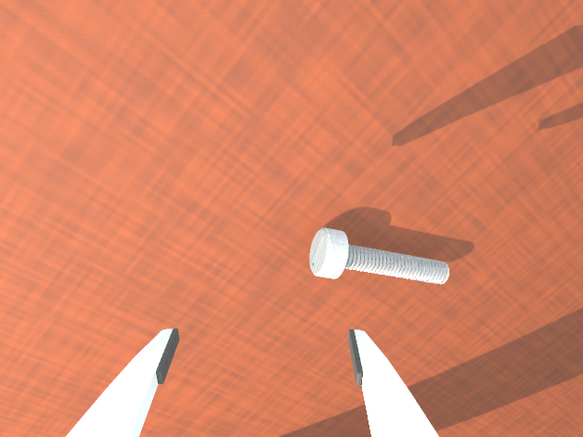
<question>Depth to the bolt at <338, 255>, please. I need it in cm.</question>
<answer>23.6 cm</answer>
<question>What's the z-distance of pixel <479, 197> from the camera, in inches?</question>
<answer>10.6 in</answer>
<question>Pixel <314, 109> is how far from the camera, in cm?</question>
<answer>22.2 cm</answer>
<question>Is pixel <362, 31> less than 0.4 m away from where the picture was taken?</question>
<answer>yes</answer>
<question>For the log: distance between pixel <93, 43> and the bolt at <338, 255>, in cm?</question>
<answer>16.6 cm</answer>
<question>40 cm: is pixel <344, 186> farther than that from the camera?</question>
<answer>no</answer>
